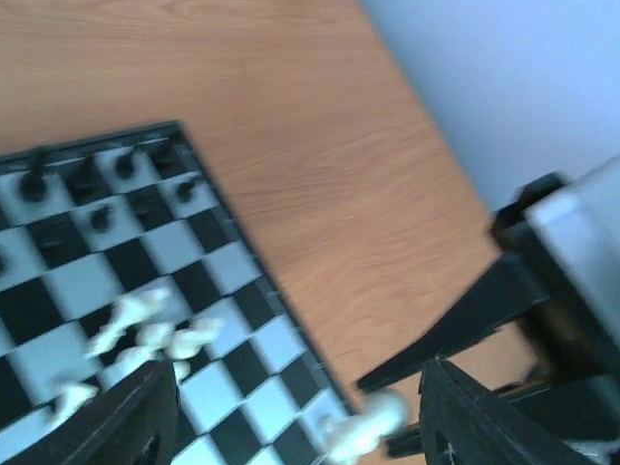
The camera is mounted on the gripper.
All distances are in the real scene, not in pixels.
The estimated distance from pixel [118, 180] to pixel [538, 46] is 57.1 centimetres.
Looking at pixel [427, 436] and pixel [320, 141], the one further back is pixel [320, 141].
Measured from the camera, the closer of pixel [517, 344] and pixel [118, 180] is pixel [118, 180].
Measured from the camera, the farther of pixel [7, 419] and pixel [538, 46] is pixel [538, 46].
